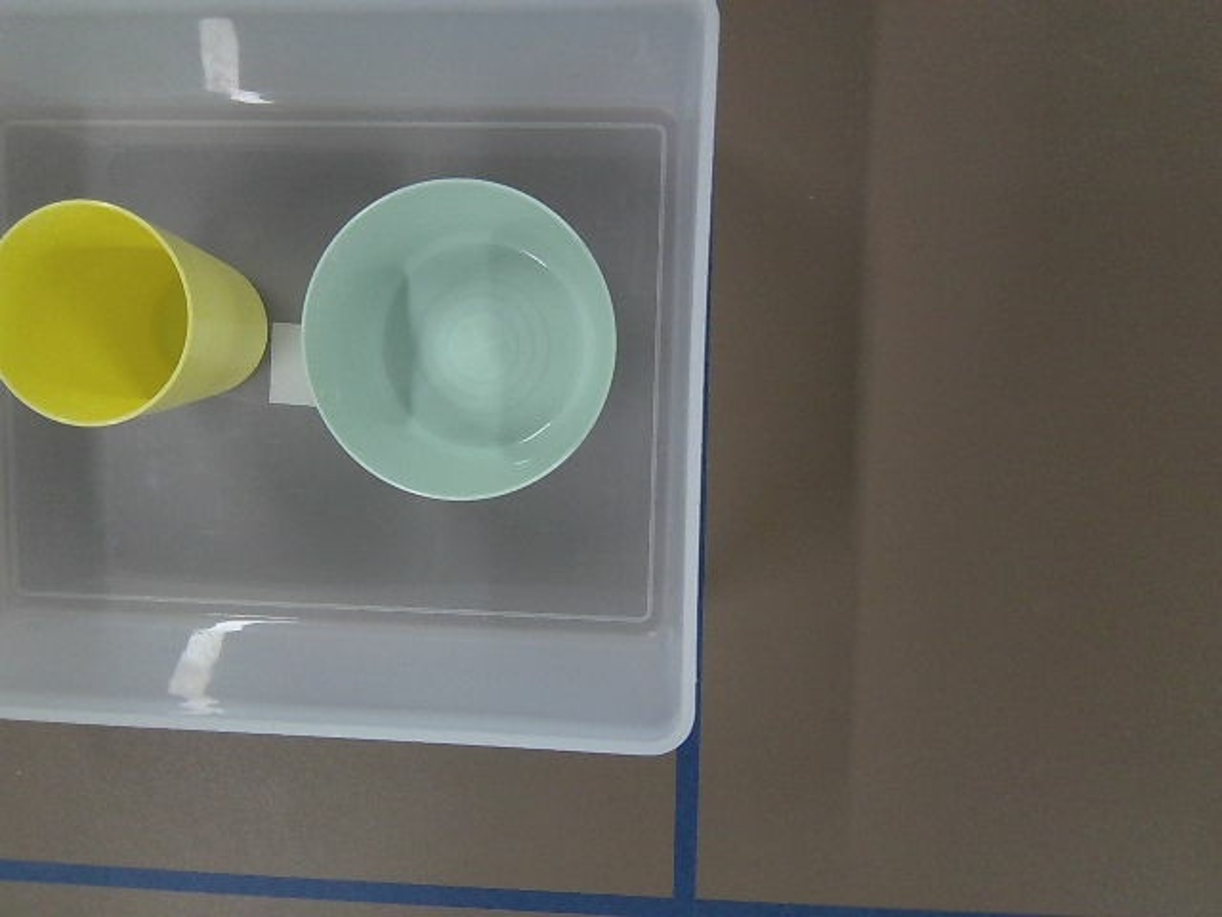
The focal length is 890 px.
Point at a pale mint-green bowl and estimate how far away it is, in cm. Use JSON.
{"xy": [461, 319], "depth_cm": 38.1}
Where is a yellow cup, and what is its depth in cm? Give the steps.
Position in the image: (125, 323)
Endpoints: (133, 214), (133, 417)
Size in the image = 417 - 214 = 203 px
Real size ≈ 7.8 cm
Depth = focal length · real size / size in the image = 890 · 7.8 / 203 = 34.2 cm
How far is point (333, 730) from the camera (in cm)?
28.9
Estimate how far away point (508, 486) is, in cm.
34.9
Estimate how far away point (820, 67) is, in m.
0.363
